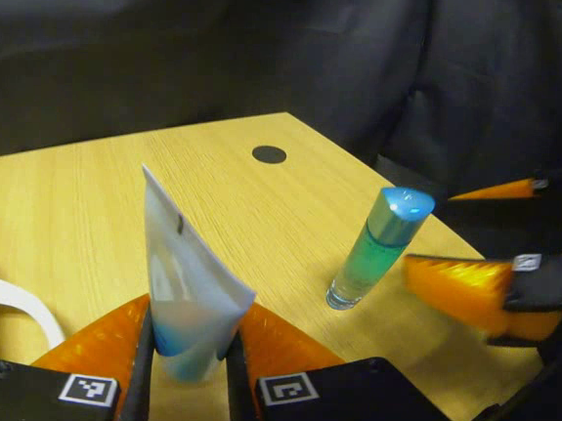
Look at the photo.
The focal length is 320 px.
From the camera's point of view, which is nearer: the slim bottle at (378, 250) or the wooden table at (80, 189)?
the slim bottle
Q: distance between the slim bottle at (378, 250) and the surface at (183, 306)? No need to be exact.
approximately 134 mm
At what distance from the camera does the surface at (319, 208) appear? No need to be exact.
approximately 352 mm
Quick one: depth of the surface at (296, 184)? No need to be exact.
approximately 382 mm
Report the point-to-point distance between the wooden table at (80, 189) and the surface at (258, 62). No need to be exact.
approximately 352 mm
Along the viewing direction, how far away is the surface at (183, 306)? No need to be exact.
approximately 100 mm
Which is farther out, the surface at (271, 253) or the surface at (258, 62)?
the surface at (258, 62)
